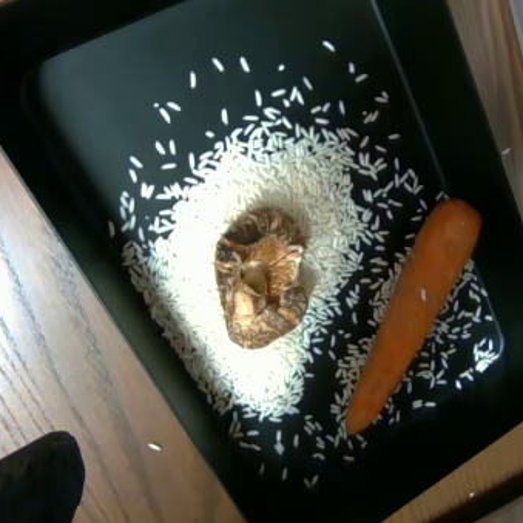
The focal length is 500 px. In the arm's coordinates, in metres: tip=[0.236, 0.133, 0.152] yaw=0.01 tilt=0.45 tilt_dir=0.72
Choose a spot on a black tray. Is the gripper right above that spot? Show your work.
Black tray: pixel (397, 33)
Where the gripper would land: (204, 294)
Offset right in the image ≈ 0.094 m
Offset up in the image ≈ 0.127 m
Image right, in the arm's axes = (cos(yaw), sin(yaw)) = (cos(0.01), sin(0.01)) = (1.000, 0.010)
Image up, in the arm's axes = (-sin(yaw), cos(yaw)) = (-0.010, 1.000)
Move = offset right × image right + offset up × image up = 0.094 × (1.000, 0.010) + 0.127 × (-0.010, 1.000) = (0.093, 0.128) m
Goal = tip + move = (0.236, 0.133) + (0.093, 0.128) = (0.329, 0.261) m
Length of the move = √(0.093² + 0.128²) = 0.158 m
Lined up (within 0.02 m)? 0.158 ≥ 0.02, so no
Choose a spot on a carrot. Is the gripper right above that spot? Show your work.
Carrot: pixel (437, 256)
Where the gripper would land: (204, 294)
Offset right in the image ≈ 0.111 m
Offset up in the image ≈ 0.019 m
Image right, in the arm's axes = (cos(yaw), sin(yaw)) = (cos(0.01), sin(0.01)) = (1.000, 0.010)
Image up, in the arm's axes = (-sin(yaw), cos(yaw)) = (-0.010, 1.000)
Move = offset right × image right + offset up × image up = 0.111 × (1.000, 0.010) + 0.019 × (-0.010, 1.000) = (0.111, 0.020) m
Goal = tip + move = (0.236, 0.133) + (0.111, 0.020) = (0.347, 0.153) m
Length of the move = √(0.111² + 0.020²) = 0.113 m
Lined up (within 0.02 m)? 0.113 ≥ 0.02, so no
